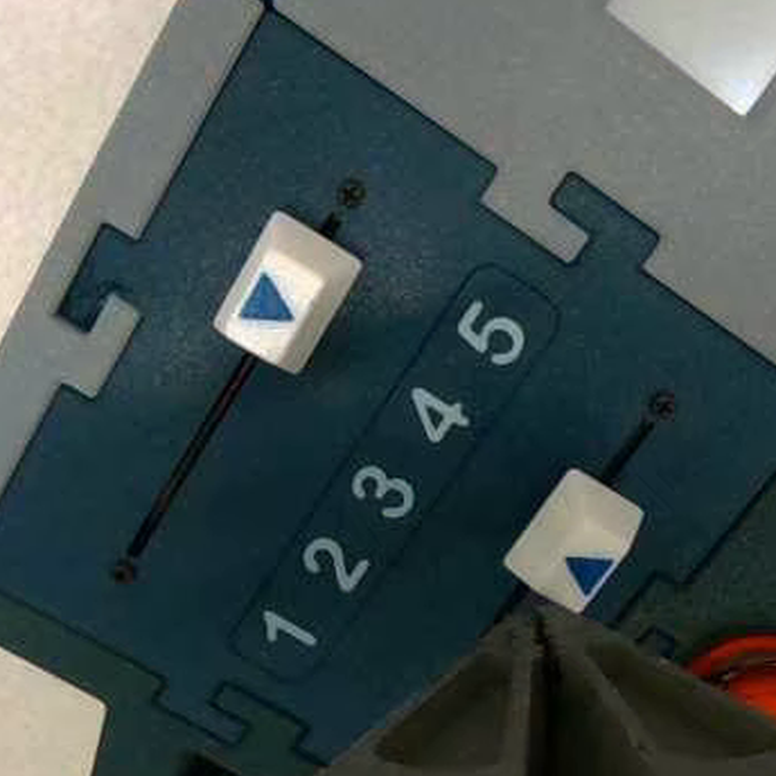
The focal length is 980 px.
Question: Which is horizontally closer to the right edge of the image, the twin white slider at (287,292) or the bottom slider at (571,540)?
Answer: the bottom slider

Question: If this photo were flipped horizontally, which side of the twin white slider at (287,292) would the bottom slider at (571,540) appear on, right or left?
Answer: left

Question: A scanner reads this picture one horizontal line at a time, beginning with the top line. Which of the twin white slider at (287,292) or the bottom slider at (571,540) does it reach first?
Answer: the twin white slider

